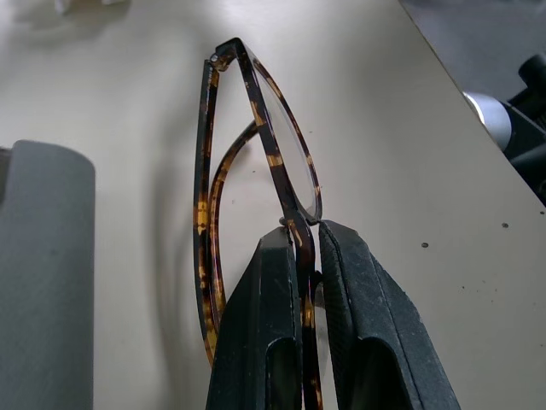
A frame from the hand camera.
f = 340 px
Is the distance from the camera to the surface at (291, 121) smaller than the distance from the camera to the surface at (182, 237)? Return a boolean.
false

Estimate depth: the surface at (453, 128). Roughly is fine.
The camera is 6 in from the surface at (453, 128).

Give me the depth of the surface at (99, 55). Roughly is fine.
Roughly 6 in from the viewpoint.

